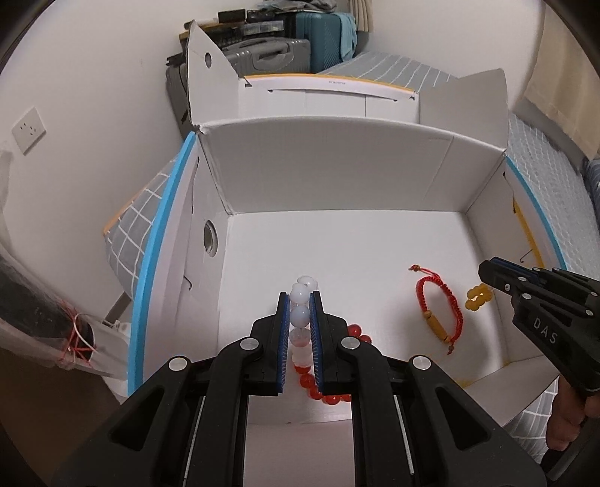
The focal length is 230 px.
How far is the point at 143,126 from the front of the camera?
51.4cm

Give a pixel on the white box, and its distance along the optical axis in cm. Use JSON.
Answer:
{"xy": [337, 169], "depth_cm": 21.0}

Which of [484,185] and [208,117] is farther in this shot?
[484,185]

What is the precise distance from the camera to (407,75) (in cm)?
67.2

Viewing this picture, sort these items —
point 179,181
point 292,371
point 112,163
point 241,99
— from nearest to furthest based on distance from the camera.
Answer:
point 179,181, point 292,371, point 241,99, point 112,163

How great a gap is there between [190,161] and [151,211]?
170 millimetres

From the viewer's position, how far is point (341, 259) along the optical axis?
23.4cm

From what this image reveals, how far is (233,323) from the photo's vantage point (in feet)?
0.660

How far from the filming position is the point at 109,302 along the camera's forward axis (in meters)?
0.652

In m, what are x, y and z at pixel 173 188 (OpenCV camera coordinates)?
(-0.080, -0.037, 0.129)

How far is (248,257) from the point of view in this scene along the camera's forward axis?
234mm

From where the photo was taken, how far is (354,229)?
0.251 m

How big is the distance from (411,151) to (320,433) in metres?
0.268

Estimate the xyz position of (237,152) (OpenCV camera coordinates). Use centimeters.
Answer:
(-5.3, -8.2, 18.6)

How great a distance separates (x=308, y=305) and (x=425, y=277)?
166 mm

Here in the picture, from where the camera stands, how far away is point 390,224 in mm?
256

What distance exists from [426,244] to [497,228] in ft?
0.340

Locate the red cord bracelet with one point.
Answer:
(438, 311)

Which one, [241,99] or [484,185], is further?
[241,99]
